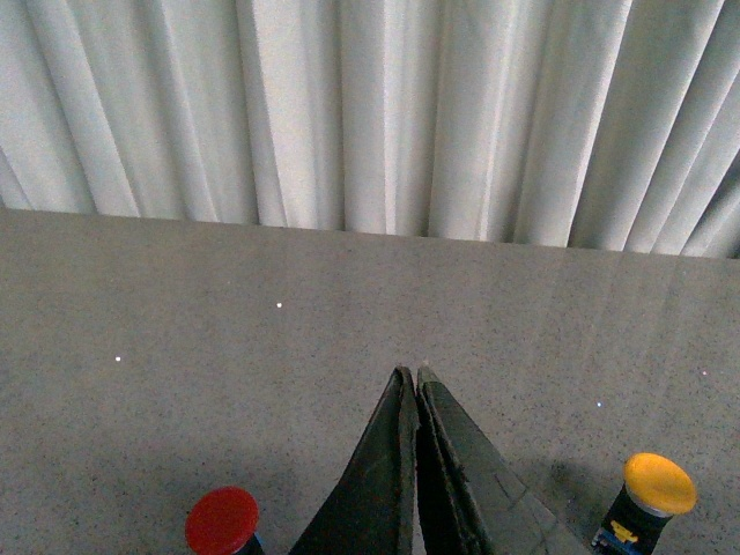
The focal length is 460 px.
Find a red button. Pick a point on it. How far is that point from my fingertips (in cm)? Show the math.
Where the fingertips would meet: pixel (410, 381), depth: about 10.2 cm
Red button: pixel (221, 522), depth: about 24.9 cm
Forward = object depth - fingertip depth = 24.9 - 10.2 = 14.7 cm
Right of the fingertips: about -8.9 cm
Down from the fingertips: about 10.8 cm
Distance = sqrt(forward^2 + right^2 + down^2) = sqrt(14.7^2 + (-8.9)^2 + 10.8^2) = 20.3 cm
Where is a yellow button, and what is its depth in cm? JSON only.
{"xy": [658, 487], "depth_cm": 25.4}
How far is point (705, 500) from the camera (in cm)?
33.8
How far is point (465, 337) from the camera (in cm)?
50.1
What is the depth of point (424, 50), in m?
0.584
